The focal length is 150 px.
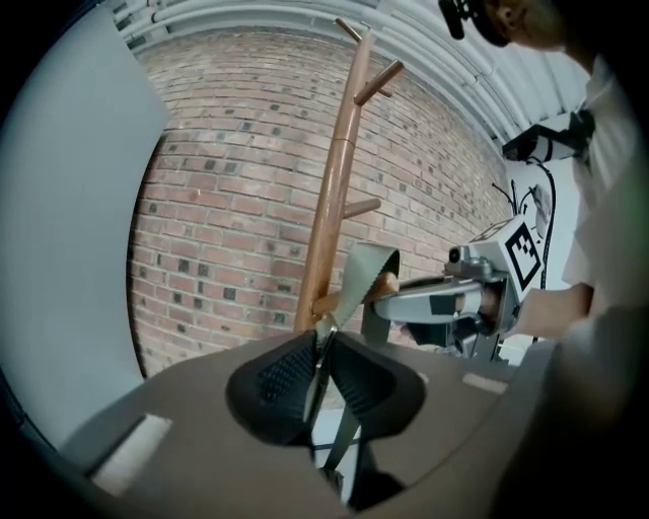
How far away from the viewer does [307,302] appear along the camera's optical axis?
0.16 metres

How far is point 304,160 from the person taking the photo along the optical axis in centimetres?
47.8

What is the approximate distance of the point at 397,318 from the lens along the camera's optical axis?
0.13 m

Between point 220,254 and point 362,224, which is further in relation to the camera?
point 362,224

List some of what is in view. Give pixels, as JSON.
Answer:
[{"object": "grey-green bag strap", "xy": [364, 276]}]

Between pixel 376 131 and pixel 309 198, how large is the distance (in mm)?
451

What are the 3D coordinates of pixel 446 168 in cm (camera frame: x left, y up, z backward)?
(-69.3, 50.5, -64.9)

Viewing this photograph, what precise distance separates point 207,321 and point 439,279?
64.6cm

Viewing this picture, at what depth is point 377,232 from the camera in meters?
0.56

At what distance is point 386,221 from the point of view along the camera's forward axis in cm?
56.6

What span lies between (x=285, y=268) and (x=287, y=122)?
0.54 m

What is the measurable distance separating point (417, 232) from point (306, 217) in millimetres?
482

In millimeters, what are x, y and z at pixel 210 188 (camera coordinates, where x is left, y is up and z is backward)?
(377, 234, -414)

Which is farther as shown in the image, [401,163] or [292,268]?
[401,163]

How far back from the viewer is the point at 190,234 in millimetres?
409

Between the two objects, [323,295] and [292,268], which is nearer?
[323,295]

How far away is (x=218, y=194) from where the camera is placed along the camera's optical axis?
42.3 centimetres

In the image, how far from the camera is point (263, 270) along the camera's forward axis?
18.70 inches
